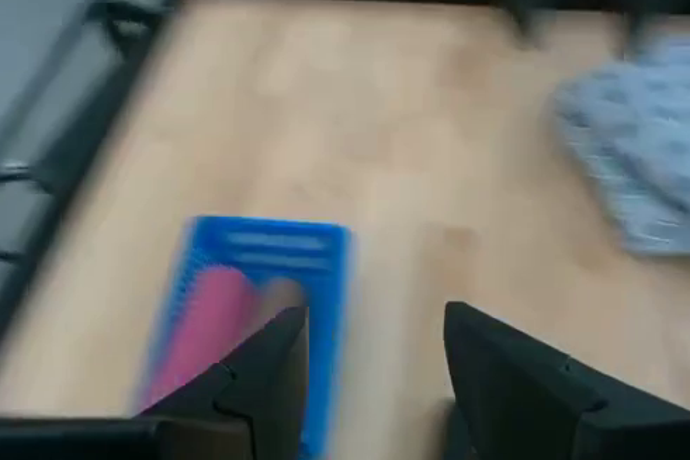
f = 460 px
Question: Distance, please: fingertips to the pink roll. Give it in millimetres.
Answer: 202 millimeters

